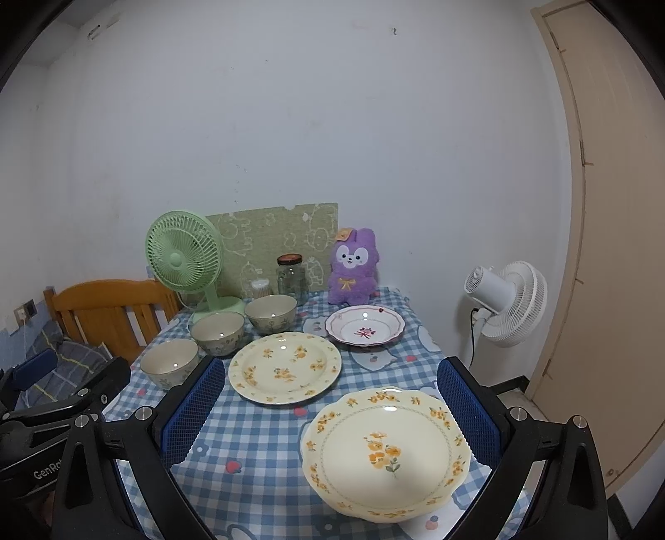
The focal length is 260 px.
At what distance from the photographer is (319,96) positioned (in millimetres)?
605

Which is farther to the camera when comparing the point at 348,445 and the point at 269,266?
the point at 269,266

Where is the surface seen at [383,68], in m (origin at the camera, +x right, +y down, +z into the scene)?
(0.167, -0.680, 0.572)

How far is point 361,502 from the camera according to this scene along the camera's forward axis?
21.5 centimetres

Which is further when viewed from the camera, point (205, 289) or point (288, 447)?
point (205, 289)

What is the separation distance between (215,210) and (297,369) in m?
0.545

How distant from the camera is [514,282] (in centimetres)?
67.2

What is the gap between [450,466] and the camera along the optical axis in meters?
0.234

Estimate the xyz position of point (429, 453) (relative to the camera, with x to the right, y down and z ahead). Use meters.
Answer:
(0.130, 0.220, 0.265)

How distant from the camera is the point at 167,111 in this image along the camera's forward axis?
0.559m

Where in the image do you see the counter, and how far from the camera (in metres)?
(258, 440), 0.316 metres

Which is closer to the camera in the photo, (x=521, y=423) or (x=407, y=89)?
(x=521, y=423)

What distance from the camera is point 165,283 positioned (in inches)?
22.39

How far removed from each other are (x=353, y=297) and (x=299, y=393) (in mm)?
375

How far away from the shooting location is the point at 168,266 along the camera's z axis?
1.744 feet

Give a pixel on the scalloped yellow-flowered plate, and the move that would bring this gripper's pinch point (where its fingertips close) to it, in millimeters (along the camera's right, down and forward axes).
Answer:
(387, 453), offset (74, 185, 151)

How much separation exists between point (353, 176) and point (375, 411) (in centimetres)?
62.6

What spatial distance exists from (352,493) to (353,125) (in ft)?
2.735

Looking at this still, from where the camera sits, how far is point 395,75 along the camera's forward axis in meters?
0.583
